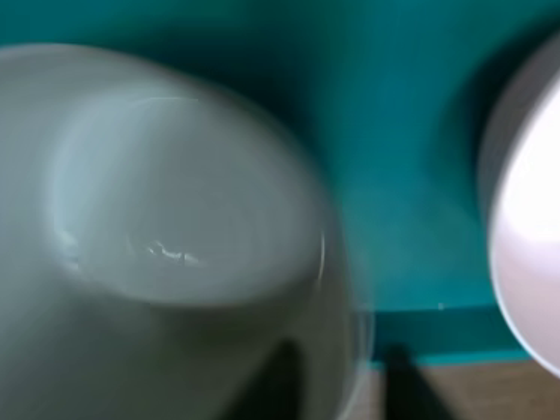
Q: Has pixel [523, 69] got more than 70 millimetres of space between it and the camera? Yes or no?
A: Yes
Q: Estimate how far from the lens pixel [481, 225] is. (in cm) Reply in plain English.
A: Along the camera's viewing axis, pixel [481, 225] is 16.4 centimetres out.
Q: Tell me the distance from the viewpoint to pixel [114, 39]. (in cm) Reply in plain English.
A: Along the camera's viewing axis, pixel [114, 39] is 14.7 centimetres out.
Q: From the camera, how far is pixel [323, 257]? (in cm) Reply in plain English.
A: Pixel [323, 257] lies at roughly 16.2 centimetres from the camera.
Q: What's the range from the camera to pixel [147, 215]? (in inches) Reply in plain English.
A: The estimated depth of pixel [147, 215] from the camera is 6.4 inches.
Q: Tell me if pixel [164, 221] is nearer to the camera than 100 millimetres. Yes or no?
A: No
